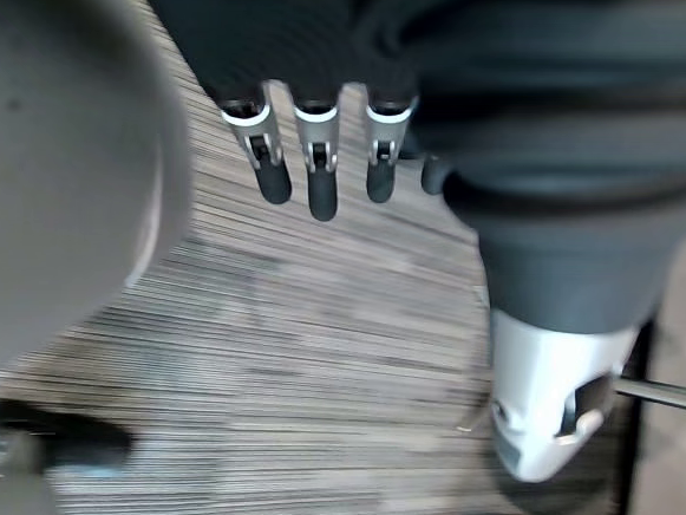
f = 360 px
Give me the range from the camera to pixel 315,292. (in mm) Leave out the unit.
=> 622
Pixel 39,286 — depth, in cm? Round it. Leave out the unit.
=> 15
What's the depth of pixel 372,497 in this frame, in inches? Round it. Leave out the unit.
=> 25
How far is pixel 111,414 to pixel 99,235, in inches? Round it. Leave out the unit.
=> 18
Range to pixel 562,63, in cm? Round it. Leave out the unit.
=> 6
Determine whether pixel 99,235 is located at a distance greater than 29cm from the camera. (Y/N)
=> N
